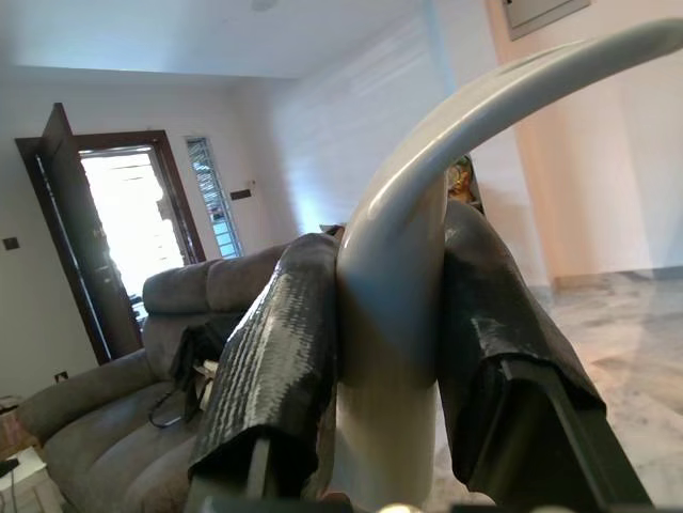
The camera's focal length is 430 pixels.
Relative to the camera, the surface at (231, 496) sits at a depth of 6.4 centimetres.
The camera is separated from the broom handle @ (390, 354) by 7.6 centimetres.
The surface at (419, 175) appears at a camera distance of 6.3 centimetres.
